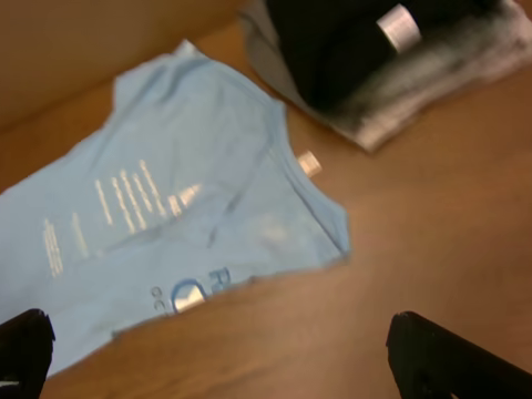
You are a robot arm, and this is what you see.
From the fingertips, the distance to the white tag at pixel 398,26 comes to 38.0 centimetres.
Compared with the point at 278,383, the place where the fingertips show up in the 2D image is higher.
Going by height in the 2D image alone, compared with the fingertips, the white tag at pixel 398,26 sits higher.
